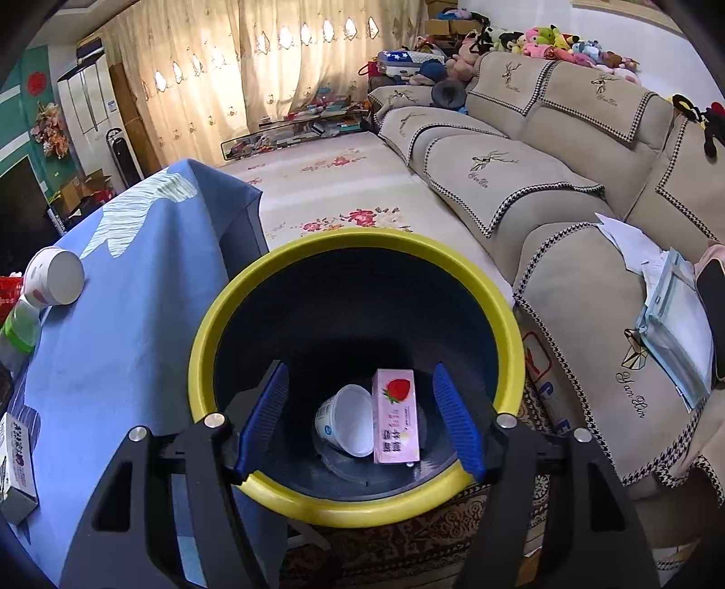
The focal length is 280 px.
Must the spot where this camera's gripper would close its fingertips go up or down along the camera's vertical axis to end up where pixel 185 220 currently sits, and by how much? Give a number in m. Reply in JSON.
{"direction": "up", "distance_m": 0.124}

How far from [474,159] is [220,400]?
3.389 feet

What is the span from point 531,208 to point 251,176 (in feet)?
5.564

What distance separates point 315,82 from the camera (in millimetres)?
2013

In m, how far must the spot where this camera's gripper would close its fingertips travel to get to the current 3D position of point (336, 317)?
0.166

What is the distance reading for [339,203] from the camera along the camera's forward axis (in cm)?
124.2

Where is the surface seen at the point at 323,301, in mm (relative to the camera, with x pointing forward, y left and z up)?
(280, 37, -5)

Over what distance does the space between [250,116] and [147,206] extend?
102.68 inches

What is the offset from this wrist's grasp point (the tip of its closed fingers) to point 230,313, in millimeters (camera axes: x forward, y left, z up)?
(84, 108, 23)

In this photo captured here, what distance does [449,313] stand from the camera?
239 millimetres

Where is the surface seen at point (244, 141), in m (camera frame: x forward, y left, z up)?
(2.081, 1.047, 1.401)

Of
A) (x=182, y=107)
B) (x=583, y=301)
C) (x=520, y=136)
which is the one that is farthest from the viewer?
(x=182, y=107)

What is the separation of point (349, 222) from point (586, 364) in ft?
3.223

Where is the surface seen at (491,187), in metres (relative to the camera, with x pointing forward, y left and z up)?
(0.763, -0.415, 0.345)

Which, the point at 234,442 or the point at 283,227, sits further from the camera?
the point at 283,227

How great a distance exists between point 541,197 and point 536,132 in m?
0.736

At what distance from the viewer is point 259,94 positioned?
200.8 centimetres

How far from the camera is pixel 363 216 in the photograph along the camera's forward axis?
1146 millimetres

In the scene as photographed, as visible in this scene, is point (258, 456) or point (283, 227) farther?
point (283, 227)

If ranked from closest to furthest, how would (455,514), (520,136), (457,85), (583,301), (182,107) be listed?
(583,301) → (455,514) → (520,136) → (457,85) → (182,107)

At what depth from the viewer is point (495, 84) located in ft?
3.902

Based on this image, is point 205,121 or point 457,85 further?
point 205,121

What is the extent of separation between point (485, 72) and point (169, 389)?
6.895 ft

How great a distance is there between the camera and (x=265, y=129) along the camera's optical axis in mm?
2060

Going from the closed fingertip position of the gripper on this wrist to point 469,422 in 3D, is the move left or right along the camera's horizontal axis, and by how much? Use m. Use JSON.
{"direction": "right", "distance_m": 0.033}

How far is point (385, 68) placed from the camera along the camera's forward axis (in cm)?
156.4

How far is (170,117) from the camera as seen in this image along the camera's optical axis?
1.789m
